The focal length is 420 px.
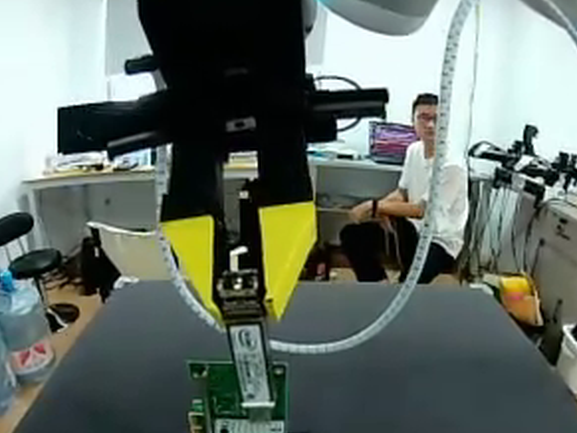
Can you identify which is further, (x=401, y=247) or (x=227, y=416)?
(x=401, y=247)

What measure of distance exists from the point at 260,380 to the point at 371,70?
9.878 feet

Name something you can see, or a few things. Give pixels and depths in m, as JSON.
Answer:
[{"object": "optical module", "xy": [246, 350], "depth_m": 0.143}]

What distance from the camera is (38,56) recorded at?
2485mm

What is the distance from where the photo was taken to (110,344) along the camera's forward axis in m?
0.520

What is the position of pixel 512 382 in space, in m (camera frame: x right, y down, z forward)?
(0.290, 0.196, 0.448)

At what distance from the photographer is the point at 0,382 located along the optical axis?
130.2cm

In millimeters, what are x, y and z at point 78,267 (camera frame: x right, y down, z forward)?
(-1522, 290, 2754)

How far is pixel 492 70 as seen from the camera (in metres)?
2.753

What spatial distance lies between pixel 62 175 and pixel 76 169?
10.7 centimetres

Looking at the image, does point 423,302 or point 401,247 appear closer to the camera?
point 423,302

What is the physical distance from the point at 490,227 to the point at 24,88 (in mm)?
3243

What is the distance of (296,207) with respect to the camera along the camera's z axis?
0.150 meters

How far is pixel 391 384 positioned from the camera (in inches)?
17.78

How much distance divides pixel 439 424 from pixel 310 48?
2864mm

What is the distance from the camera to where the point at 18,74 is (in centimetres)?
228.0

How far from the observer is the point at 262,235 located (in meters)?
0.148

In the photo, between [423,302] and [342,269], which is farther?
[342,269]
